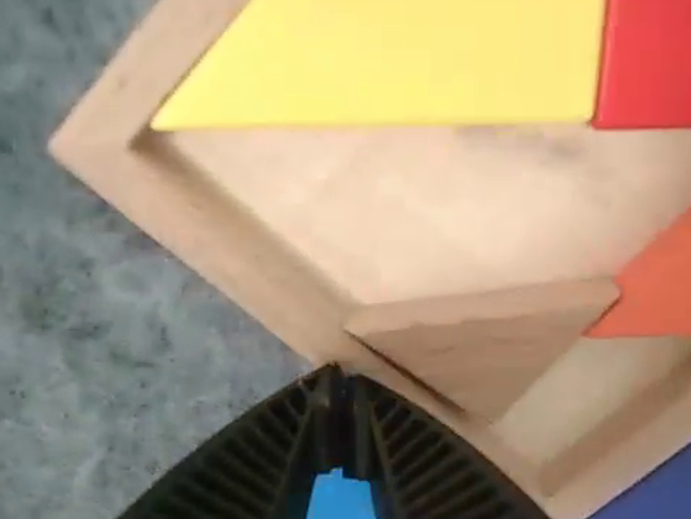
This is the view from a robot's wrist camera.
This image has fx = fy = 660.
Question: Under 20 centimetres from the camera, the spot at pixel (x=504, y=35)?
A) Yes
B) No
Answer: A

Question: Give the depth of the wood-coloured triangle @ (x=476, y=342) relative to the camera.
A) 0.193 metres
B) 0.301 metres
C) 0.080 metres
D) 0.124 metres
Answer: D

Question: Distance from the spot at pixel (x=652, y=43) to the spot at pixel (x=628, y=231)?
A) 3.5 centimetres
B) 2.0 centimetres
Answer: A

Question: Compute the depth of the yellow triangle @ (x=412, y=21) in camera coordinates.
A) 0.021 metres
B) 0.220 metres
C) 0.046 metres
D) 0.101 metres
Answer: D

